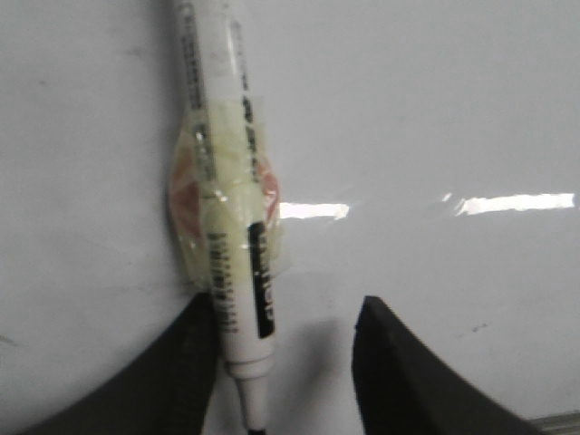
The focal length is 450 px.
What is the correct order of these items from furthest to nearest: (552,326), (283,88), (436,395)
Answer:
(552,326)
(283,88)
(436,395)

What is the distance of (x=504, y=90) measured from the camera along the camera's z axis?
14.8 cm

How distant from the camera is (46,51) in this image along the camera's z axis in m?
0.115

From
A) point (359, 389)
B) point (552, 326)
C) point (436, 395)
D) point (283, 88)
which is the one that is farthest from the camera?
point (552, 326)

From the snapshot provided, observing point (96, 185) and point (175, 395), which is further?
point (96, 185)

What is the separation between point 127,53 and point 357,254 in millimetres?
87

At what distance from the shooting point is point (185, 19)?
106mm

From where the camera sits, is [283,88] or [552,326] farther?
[552,326]

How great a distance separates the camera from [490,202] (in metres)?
0.149

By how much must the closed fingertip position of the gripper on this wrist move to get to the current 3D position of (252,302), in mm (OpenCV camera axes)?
(-9, -8, -9)

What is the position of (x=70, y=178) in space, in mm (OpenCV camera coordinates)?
(-57, -6, 117)

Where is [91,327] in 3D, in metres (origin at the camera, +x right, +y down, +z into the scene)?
(-0.053, 0.034, 0.120)

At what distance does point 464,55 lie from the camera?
14.4 centimetres

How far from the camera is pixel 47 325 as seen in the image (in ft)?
0.387

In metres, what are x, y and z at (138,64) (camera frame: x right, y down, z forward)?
(-0.041, -0.036, 0.120)

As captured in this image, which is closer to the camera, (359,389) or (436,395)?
(436,395)

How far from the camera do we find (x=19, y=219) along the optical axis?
11.5 cm

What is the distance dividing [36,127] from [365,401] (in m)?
0.105

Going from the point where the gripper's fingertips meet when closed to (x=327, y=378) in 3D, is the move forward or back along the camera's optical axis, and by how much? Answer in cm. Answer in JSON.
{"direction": "forward", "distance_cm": 2.2}

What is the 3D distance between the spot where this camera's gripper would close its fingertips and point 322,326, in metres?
0.024

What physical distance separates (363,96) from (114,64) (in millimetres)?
71

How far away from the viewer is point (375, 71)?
0.449 feet

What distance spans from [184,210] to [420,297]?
0.264ft

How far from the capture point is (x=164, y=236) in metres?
0.124

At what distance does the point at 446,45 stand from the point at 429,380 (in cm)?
10.6

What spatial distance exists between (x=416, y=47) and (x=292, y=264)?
0.077m

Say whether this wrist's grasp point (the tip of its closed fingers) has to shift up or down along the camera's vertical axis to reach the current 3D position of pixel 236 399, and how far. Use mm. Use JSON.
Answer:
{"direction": "down", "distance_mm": 25}
